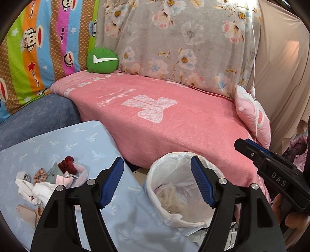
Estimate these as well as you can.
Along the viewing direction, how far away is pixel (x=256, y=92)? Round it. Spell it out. sixty-eight centimetres
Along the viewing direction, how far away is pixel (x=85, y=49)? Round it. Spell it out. eighty-five centimetres
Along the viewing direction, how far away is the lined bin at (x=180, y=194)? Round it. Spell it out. forty-seven centimetres
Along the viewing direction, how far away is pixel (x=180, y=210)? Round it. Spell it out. thirty-seven centimetres
